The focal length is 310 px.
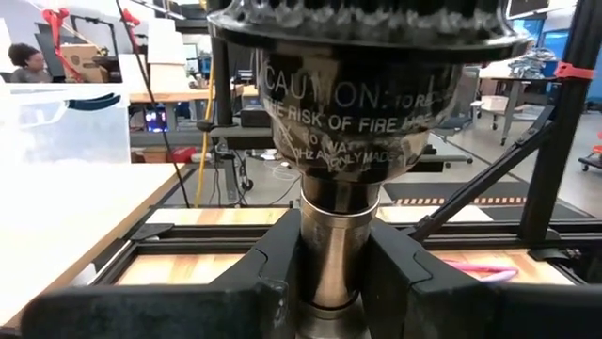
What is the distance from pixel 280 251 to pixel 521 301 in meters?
0.048

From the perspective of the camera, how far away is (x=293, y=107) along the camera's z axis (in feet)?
0.204

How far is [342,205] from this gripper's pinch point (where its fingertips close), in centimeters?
3.6

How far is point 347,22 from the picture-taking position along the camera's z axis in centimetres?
5.1

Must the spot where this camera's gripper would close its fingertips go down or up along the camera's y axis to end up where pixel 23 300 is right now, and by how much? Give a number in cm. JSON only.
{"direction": "down", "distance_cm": 12.8}

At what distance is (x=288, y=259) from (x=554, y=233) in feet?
2.056

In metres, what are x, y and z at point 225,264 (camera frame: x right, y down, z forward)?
(-0.117, 0.136, 0.456)

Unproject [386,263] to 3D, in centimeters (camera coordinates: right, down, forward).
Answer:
(2.0, 2.2, 7.5)

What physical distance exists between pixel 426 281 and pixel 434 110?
0.112 ft

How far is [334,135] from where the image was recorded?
0.062 meters

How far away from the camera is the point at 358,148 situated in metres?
0.064

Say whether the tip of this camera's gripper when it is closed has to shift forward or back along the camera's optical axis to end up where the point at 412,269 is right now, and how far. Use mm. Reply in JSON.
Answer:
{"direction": "back", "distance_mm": 44}

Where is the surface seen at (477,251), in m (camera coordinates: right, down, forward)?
(0.287, 0.130, 0.499)

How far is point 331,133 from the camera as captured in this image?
0.062m

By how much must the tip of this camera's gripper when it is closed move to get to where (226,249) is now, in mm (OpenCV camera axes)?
(-132, 101, 371)

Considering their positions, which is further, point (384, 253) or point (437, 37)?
point (384, 253)

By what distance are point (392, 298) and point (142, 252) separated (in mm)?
498

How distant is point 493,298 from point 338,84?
4.1 centimetres

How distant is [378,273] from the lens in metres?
0.081

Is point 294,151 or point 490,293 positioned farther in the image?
point 294,151

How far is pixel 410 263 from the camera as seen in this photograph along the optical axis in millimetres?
68

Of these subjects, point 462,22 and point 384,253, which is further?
point 384,253

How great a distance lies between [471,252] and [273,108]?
534mm

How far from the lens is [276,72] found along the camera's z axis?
6.1cm

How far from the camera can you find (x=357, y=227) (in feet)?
0.258
